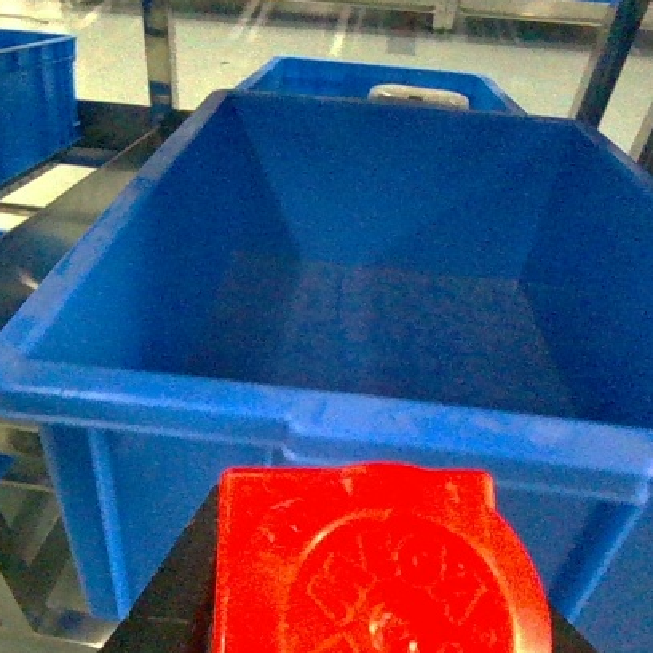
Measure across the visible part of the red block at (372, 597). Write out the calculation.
Actual span ≈ 3.3 cm
Edge pixels: (216, 597), (545, 597)
Apparent span = 545 - 216 = 329 px
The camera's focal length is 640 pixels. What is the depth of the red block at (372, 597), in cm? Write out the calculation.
Depth = focal length * actual span / apparent span = 640 * 3.3 / 329 = 6.4 cm
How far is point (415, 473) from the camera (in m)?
0.072
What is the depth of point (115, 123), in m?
1.091
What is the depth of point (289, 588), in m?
0.066
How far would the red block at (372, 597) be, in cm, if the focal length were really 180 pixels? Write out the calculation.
Depth = focal length * actual span / apparent span = 180 * 3.3 / 329 = 1.8 cm
